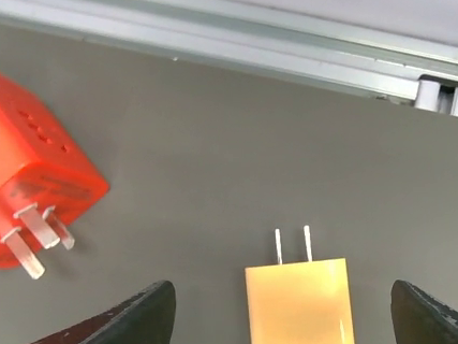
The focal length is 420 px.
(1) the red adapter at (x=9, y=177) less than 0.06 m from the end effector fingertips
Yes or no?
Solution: no
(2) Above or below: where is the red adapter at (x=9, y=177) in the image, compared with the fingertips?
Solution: above
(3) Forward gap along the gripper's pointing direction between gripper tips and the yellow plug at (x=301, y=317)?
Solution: 0.2 in
